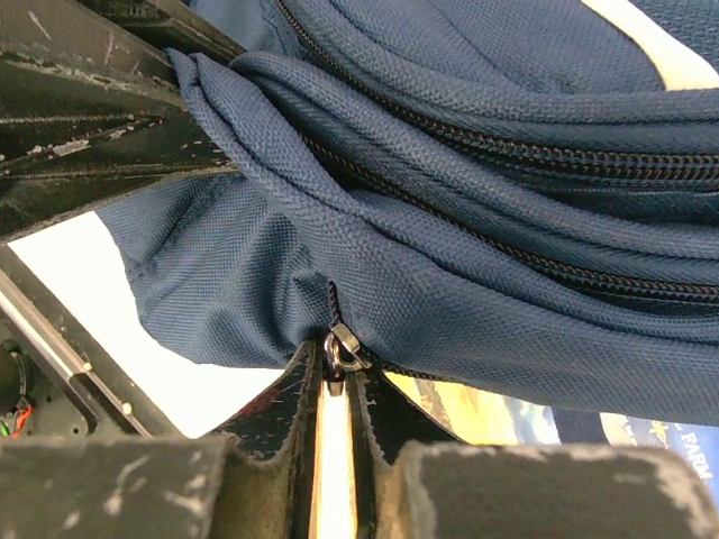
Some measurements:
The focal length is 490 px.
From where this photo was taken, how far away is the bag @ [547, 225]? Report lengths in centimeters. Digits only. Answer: 11.4
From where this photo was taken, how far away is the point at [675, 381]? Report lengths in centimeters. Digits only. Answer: 11.6
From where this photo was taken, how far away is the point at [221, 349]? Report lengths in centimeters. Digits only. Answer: 15.3
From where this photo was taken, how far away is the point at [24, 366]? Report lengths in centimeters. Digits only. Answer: 40.6
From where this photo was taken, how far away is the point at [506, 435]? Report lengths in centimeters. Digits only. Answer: 27.6
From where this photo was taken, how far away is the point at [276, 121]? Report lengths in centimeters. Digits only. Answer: 10.5
